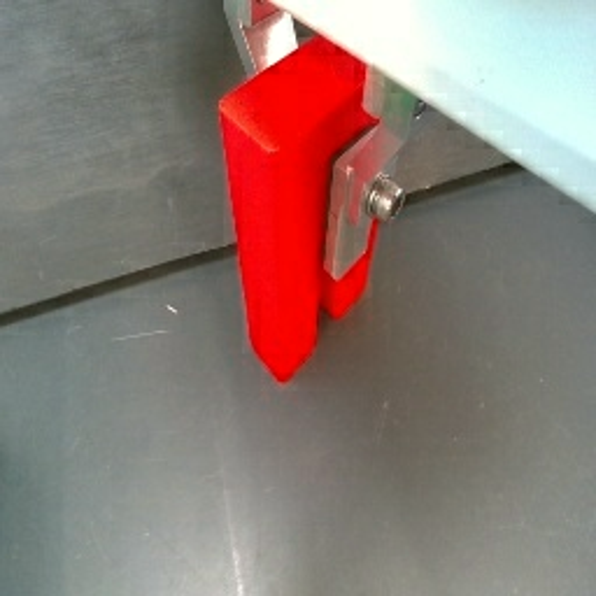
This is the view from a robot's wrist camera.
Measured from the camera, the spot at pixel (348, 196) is 0.121 m away.
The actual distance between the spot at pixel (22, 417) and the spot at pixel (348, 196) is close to 0.167 m.
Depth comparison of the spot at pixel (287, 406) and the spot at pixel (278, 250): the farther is the spot at pixel (287, 406).
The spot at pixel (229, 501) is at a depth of 0.150 m.
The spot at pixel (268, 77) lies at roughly 0.116 m from the camera.
